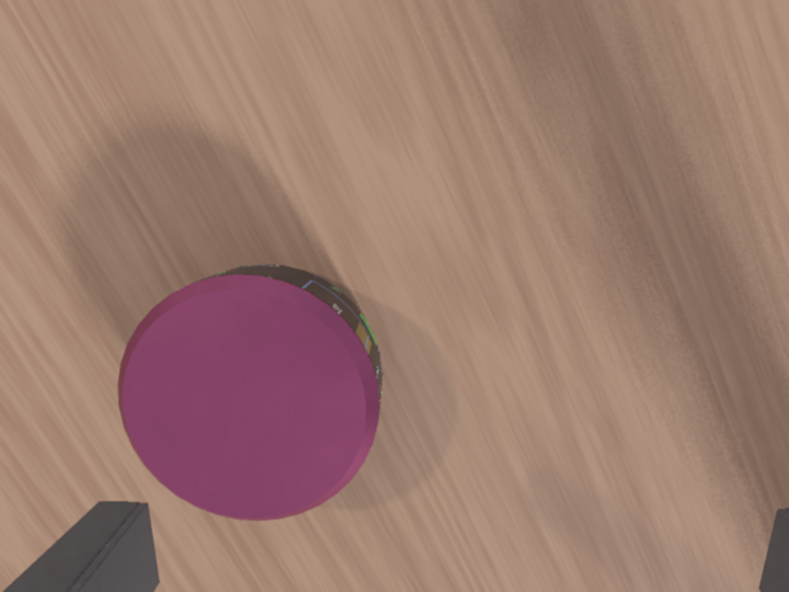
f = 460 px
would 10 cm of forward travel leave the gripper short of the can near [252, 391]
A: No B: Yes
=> A
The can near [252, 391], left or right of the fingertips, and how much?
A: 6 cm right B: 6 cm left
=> B
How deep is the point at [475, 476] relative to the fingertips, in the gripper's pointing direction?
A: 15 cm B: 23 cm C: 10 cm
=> C
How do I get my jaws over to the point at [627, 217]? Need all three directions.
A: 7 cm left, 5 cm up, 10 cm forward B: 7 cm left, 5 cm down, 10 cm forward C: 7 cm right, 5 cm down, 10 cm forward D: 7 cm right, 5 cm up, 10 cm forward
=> D
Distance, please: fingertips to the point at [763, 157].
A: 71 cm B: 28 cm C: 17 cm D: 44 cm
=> C
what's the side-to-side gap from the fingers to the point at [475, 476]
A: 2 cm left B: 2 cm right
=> B
